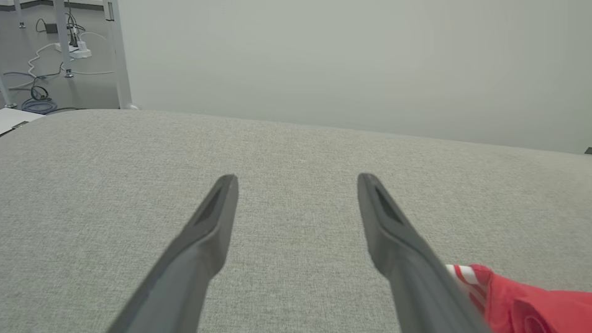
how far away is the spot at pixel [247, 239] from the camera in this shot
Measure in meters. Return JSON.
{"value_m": 0.248}
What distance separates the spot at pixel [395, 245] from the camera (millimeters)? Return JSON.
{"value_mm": 78}
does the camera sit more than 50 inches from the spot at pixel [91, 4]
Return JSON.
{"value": true}
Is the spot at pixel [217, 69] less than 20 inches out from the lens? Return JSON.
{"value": false}
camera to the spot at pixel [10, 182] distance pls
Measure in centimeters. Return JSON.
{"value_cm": 26.9}
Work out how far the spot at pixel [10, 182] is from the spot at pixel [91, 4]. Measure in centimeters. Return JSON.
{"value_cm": 286.0}
